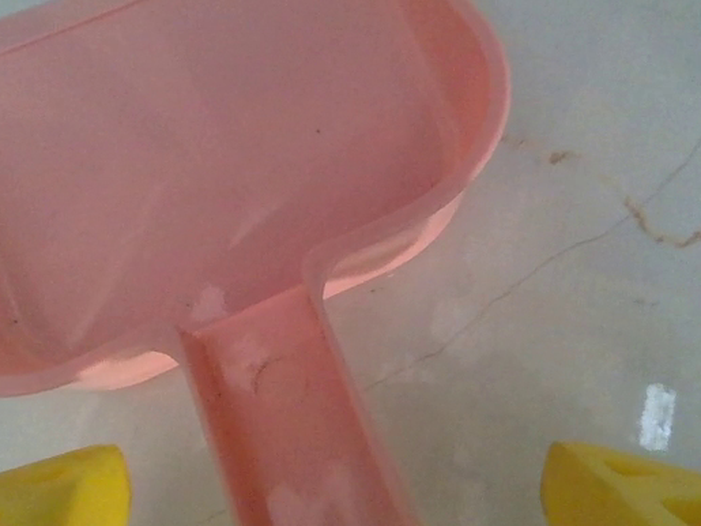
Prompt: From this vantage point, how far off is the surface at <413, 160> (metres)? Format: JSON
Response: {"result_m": 0.136}

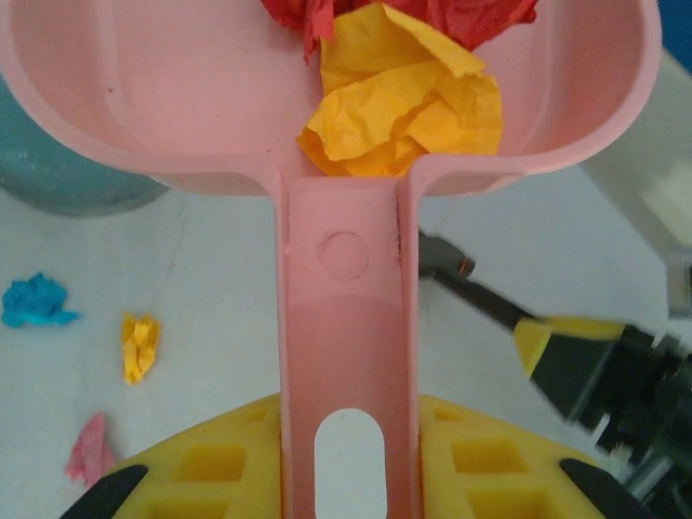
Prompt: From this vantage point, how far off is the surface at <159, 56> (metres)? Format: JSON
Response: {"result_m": 0.116}

